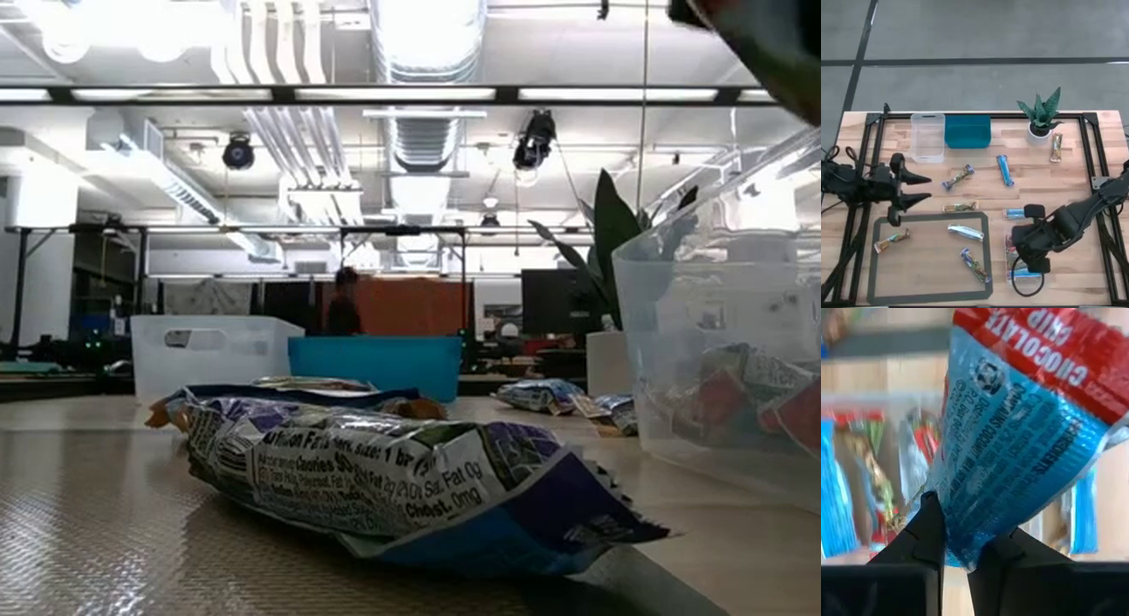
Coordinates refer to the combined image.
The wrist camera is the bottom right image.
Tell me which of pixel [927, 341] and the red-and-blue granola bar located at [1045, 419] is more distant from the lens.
pixel [927, 341]
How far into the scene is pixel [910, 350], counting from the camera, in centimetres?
about 23.9 cm
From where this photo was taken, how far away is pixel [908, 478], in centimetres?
about 22.5 cm
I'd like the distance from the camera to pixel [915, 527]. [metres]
about 0.073 m
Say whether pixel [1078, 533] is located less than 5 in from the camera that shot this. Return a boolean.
false
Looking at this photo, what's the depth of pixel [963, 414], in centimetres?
about 6.1 cm
